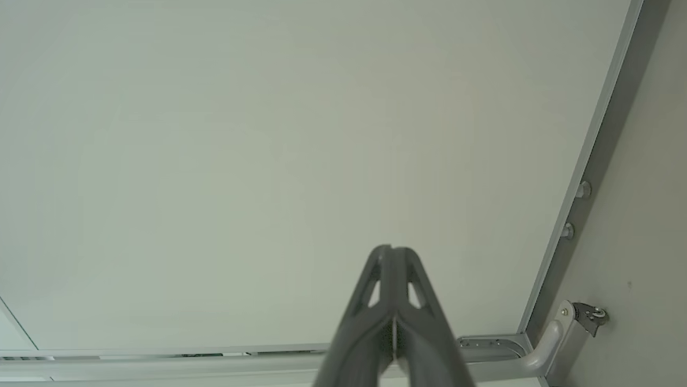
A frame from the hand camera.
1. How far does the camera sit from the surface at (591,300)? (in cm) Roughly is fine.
66 centimeters
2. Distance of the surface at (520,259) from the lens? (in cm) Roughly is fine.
72 centimeters
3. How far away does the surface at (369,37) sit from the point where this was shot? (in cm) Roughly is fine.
55 centimeters
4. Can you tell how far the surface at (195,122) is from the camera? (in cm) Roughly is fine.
62 centimeters
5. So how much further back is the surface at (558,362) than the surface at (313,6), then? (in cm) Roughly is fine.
23 centimeters
